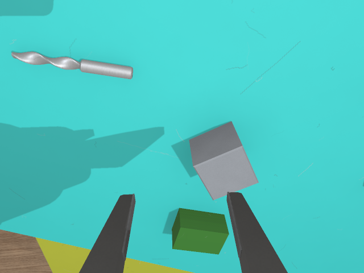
how far away is the block at (199, 231) from the camera in this shot The distance from the camera to the block at (199, 231) comes out to 0.242 m.
Please report the distance between the lens and the cube at (222, 161). From the viewpoint of this photo, the cube at (222, 161) is 0.187 m away.
nearer the camera? the surface at (336, 267) or the surface at (30, 263) Out of the surface at (336, 267) and the surface at (30, 263), closest to the camera is the surface at (336, 267).
The surface at (304, 6): less than 0.4 m from camera? Yes.
Let me know the depth of the surface at (128, 15). The camera is separated from the surface at (128, 15) by 0.170 m.
How far back from the lens is the surface at (346, 124)? The distance from the camera to the surface at (346, 124) is 0.220 m.
